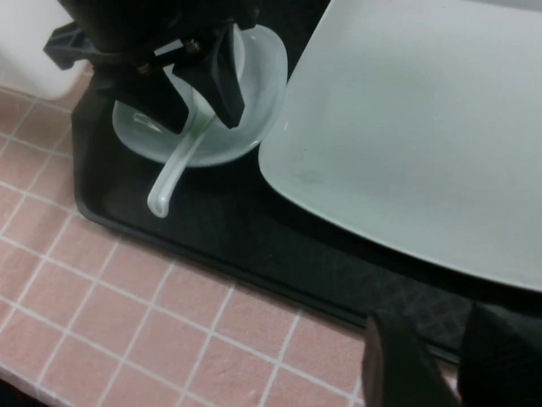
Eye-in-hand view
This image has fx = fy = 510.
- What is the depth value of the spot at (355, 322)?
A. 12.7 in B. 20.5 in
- A
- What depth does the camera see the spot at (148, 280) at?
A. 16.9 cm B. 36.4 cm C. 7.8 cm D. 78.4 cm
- B
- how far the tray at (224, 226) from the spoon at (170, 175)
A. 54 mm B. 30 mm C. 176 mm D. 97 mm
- A
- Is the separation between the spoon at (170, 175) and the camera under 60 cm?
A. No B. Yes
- B
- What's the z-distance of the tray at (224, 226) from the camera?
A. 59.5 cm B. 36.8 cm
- B
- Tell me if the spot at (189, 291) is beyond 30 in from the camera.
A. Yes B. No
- B
